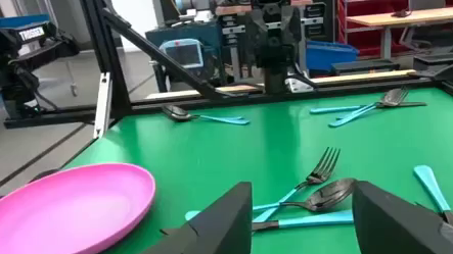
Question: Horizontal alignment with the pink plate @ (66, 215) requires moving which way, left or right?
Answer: Going by the photo, left.

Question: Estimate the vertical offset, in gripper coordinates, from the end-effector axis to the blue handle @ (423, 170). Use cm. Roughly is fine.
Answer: Go 14 centimetres down.

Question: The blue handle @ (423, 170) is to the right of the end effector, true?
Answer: yes

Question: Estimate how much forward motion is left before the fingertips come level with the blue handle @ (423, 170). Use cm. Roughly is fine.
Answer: It's 28 centimetres.

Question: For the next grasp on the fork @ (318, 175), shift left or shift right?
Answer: Pretty sure it's right.

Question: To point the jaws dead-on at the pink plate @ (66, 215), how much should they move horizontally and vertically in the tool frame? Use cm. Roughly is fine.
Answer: Move 26 centimetres left and 18 centimetres down.

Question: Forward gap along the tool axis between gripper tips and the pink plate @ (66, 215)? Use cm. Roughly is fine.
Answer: Close to 24 centimetres.

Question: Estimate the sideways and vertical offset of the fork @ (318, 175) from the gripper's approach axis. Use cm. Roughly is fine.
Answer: Shift 5 centimetres right and 15 centimetres down.

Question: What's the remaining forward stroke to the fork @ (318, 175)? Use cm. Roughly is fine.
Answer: It's 30 centimetres.

